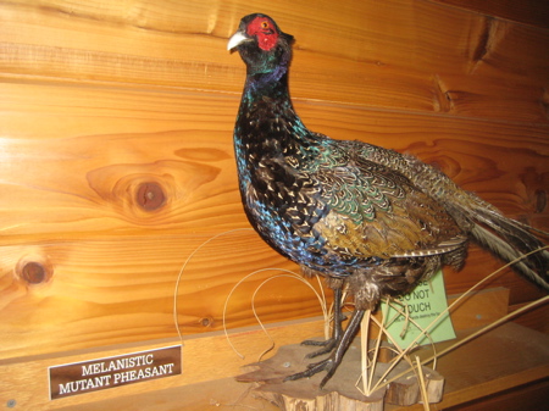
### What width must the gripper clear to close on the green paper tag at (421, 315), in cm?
10.2 cm

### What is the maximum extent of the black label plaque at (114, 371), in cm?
17.1 cm

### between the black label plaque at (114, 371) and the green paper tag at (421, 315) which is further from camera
the green paper tag

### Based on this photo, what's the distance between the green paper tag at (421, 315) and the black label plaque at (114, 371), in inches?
18.6 in

